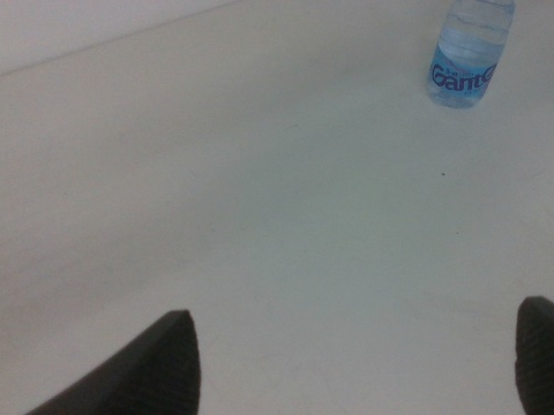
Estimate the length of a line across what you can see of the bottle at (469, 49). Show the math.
Real size ~ 6.0 cm
Edges: (439, 41), (499, 58)
Size in the image = sqrt((499 - 439)**2 + (58 - 41)**2) = 62 px
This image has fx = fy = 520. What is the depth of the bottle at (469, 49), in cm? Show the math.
Distance from the camera = focal length * real size / size in the image = 520 * 6.0 / 62 = 50.3 cm
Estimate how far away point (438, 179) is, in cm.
50.4
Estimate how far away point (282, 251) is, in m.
0.440
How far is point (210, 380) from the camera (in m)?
0.372
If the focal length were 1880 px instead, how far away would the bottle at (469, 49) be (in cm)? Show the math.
Distance from the camera = focal length * real size / size in the image = 1880 * 6.0 / 62 = 181.9 cm
